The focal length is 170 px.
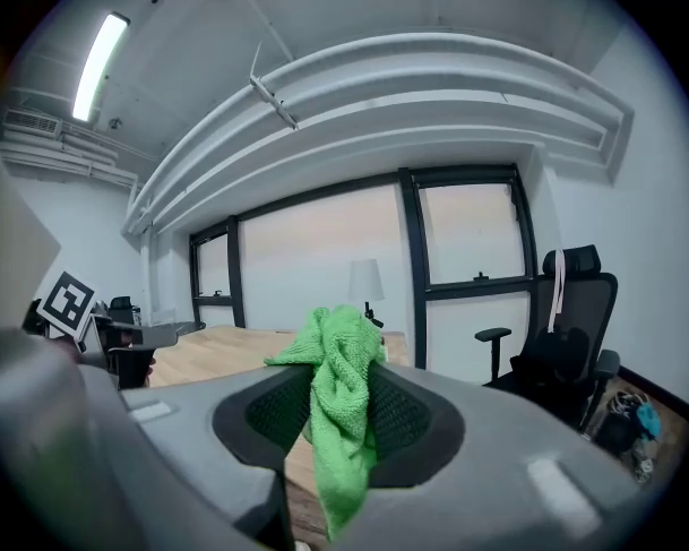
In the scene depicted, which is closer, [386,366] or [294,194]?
[386,366]

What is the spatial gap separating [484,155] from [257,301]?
2.16 metres

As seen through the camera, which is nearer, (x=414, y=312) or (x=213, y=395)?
(x=213, y=395)

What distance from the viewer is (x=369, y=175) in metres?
1.13

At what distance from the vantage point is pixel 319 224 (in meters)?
1.31

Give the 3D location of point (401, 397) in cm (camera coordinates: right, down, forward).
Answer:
(2.5, 5.4, 6.4)

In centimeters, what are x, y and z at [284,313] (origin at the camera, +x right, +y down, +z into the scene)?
(-52.7, 33.9, 143.6)

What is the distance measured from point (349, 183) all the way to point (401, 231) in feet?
1.71

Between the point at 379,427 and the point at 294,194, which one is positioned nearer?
the point at 379,427

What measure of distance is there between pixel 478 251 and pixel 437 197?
0.47 metres

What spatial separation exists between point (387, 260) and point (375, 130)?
33.78 inches

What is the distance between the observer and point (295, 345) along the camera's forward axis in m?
0.10

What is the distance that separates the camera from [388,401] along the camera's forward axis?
7.1 centimetres

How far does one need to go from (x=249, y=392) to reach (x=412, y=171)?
4.415 feet

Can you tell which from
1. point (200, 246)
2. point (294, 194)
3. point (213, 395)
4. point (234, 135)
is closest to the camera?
point (213, 395)

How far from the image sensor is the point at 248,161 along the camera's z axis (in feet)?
3.23

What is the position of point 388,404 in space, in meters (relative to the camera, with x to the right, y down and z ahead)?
(0.022, 0.064, 0.071)

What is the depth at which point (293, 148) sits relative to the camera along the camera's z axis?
956mm

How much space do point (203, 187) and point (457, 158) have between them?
1972mm

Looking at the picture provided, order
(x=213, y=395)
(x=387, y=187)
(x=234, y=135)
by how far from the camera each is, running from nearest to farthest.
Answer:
(x=213, y=395) < (x=234, y=135) < (x=387, y=187)

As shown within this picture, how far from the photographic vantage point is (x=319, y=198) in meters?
1.30

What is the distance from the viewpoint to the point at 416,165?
1001 millimetres

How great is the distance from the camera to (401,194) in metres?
1.13
